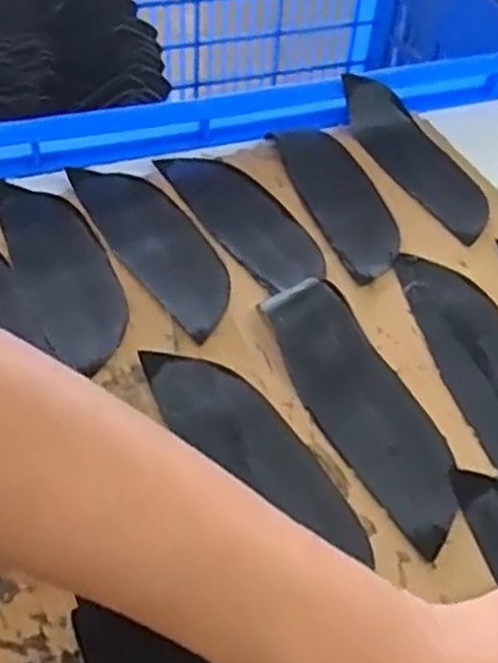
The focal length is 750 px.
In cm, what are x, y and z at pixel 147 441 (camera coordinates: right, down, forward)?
(-3.2, 3.3, 24.2)

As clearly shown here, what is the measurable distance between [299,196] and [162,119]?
0.345 feet

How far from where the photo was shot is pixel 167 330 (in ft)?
1.279

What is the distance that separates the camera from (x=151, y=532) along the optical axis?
0.746ft

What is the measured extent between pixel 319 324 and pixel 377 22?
754mm

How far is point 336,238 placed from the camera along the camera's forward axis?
437mm

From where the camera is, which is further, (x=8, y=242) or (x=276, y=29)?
(x=276, y=29)

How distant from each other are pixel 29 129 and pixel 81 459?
0.937 feet

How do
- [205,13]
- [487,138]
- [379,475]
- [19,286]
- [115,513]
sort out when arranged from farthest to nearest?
[205,13] > [487,138] > [19,286] > [379,475] > [115,513]

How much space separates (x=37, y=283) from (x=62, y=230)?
0.043 meters

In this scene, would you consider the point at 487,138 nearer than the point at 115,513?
No

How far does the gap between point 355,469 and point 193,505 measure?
0.440 feet

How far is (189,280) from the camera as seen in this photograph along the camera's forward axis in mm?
408

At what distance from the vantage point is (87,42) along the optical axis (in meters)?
0.678

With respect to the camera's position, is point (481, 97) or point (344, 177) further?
point (481, 97)

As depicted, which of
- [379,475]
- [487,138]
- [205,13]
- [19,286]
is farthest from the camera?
[205,13]

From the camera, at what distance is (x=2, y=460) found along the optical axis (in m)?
0.232

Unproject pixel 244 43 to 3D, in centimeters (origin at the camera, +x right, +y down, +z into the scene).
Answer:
(-0.6, -38.6, 95.9)

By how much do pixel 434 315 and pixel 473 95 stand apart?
0.234m

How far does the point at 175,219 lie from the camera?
433mm

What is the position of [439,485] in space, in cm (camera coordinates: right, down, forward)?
(8.2, 6.5, 34.2)

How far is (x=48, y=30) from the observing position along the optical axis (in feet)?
2.285

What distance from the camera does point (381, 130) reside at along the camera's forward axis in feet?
1.653
